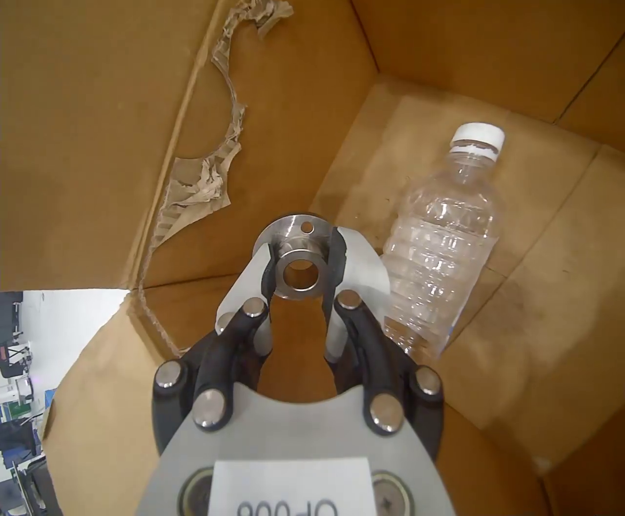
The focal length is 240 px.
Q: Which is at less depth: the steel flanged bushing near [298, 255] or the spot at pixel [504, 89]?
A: steel flanged bushing near [298, 255]
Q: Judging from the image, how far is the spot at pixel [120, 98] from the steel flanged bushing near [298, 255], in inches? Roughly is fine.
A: 4
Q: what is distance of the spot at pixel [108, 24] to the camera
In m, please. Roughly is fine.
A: 0.08
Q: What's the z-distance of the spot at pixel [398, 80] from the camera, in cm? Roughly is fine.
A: 20
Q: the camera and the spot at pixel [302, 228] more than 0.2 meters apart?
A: nope
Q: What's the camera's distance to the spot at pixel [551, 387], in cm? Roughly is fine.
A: 15
